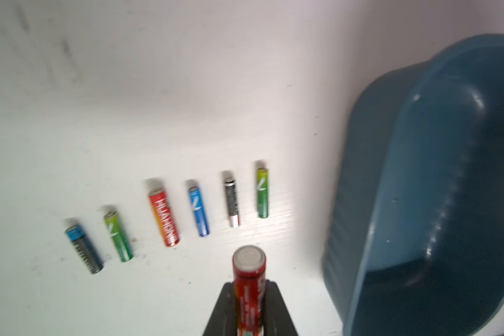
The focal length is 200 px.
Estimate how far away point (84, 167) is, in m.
0.155
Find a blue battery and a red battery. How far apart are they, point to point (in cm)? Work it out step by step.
Blue battery: pixel (197, 206), depth ~ 17.1 cm
Red battery: pixel (249, 259), depth ~ 7.7 cm
Difference across the image ~ 4.7 cm
Depth difference = 17.1 - 7.7 = 9.4 cm
Straight-line distance = sqrt(difference across the image**2 + depth difference**2) = sqrt(4.7**2 + 9.4**2) = 10.5 cm
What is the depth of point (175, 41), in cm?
13.9
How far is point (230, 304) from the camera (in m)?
0.078
